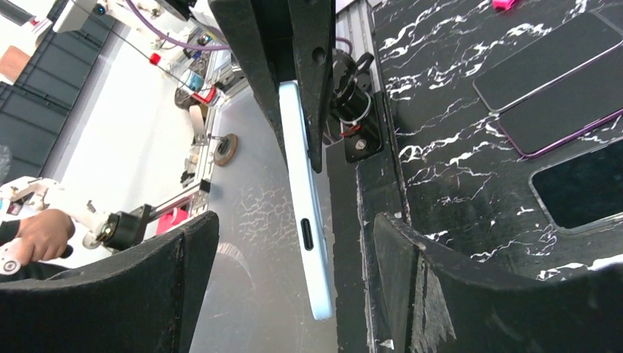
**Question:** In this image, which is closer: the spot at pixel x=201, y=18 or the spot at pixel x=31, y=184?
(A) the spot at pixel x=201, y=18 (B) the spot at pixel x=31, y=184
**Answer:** A

